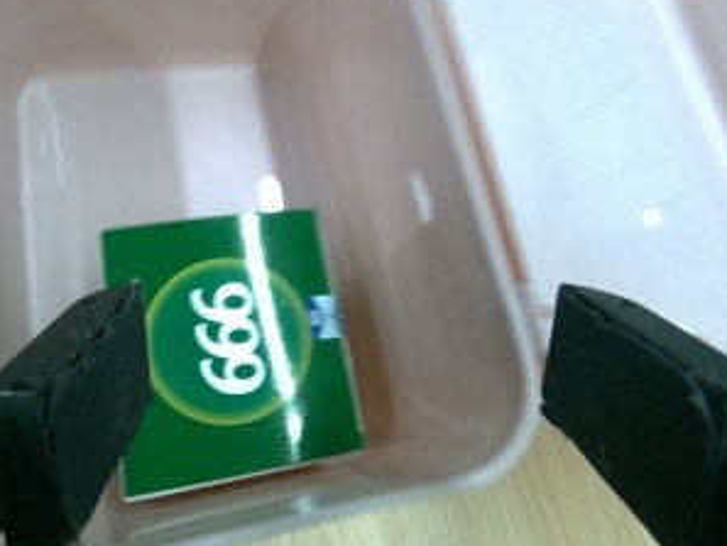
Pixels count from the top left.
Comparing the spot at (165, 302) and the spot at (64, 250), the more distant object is the spot at (64, 250).
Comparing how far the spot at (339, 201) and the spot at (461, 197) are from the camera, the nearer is the spot at (461, 197).
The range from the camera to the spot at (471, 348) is 0.17 metres.
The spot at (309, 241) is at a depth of 0.18 metres.
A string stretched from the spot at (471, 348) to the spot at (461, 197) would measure 0.05 metres.
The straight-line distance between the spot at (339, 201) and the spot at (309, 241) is 0.08 metres.
